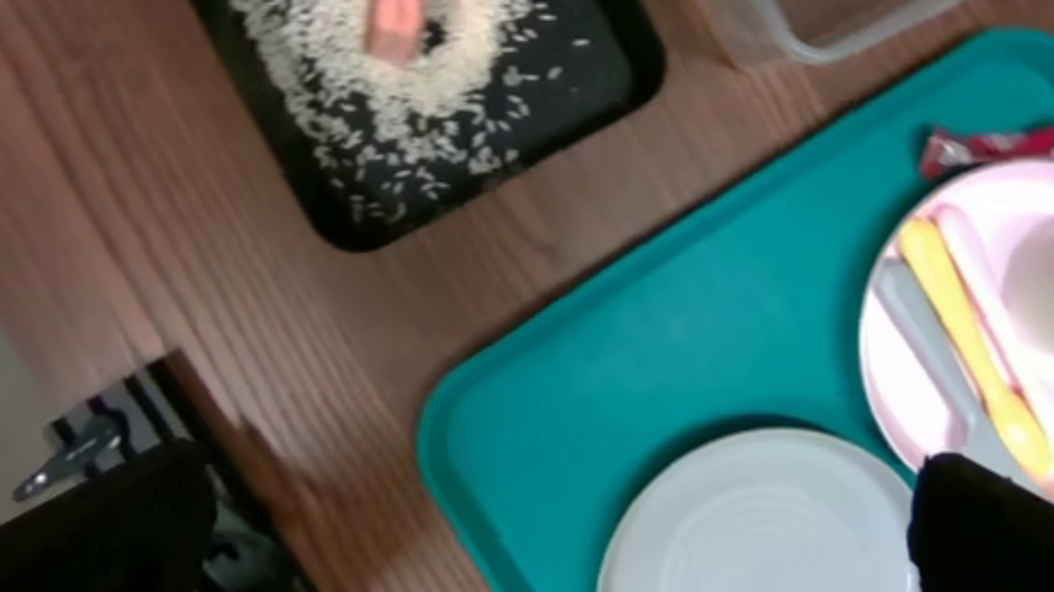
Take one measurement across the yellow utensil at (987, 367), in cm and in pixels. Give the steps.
True span ~ 15.6 cm
Edge pixels: (908, 221), (1046, 475)
Span in pixels = sqrt((1046 - 908)**2 + (475 - 221)**2) = 289 px
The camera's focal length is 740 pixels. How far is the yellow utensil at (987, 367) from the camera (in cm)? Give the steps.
Depth = focal length * true span / span in pixels = 740 * 15.6 / 289 = 39.9 cm
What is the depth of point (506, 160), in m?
0.384
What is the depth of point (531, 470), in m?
0.389
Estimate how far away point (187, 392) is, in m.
0.379
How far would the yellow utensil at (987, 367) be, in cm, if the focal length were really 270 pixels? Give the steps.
Depth = focal length * true span / span in pixels = 270 * 15.6 / 289 = 14.6 cm
